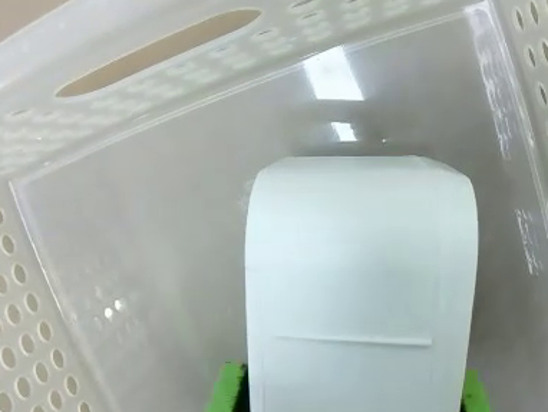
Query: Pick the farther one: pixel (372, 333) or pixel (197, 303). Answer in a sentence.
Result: Between pixel (197, 303) and pixel (372, 333), the one that lies farther from the camera is pixel (197, 303).
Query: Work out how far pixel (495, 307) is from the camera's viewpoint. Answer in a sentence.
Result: The depth of pixel (495, 307) is 16.0 cm.
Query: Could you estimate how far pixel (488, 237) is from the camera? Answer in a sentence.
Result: The distance from the camera to pixel (488, 237) is 15.7 cm.
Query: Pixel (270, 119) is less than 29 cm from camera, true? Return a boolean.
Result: true
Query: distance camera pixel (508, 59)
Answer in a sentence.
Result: Measured from the camera, pixel (508, 59) is 14.6 cm away.
